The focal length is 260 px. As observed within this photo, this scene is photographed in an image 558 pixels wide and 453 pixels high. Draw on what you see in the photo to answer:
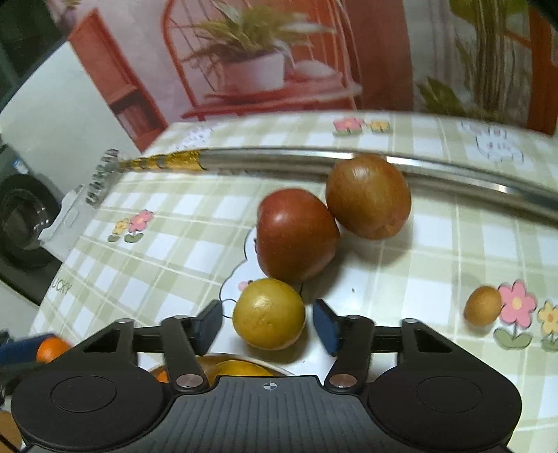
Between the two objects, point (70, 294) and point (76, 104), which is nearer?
point (70, 294)

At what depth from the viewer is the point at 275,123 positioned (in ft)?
1.187

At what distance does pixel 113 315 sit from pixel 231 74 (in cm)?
53.8

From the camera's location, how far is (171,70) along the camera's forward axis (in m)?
0.514

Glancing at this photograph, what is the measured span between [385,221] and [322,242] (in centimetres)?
4.6

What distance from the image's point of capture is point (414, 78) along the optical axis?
0.378 metres

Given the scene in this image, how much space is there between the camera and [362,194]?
0.159 metres

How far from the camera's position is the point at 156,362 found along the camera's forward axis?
18.0 cm

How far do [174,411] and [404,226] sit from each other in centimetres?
20.6

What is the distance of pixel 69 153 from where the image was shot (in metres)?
1.008

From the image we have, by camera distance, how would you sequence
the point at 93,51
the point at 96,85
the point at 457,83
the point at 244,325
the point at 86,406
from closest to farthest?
the point at 86,406, the point at 244,325, the point at 457,83, the point at 93,51, the point at 96,85

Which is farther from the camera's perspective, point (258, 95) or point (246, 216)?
point (258, 95)

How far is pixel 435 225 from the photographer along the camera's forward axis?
7.21 inches

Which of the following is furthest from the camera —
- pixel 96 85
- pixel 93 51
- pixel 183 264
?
pixel 96 85

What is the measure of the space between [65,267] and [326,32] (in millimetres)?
624

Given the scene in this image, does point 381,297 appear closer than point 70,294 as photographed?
Yes

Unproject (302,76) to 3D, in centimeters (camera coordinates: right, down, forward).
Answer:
(7.6, -35.0, 46.4)

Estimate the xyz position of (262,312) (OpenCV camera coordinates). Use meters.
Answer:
(-0.003, 0.040, 0.148)

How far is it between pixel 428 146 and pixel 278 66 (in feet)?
1.236

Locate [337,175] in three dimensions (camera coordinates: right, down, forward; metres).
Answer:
(0.049, -0.047, 0.171)

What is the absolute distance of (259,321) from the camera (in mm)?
148

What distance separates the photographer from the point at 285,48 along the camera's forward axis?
16.41 inches

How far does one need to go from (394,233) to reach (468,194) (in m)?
0.092
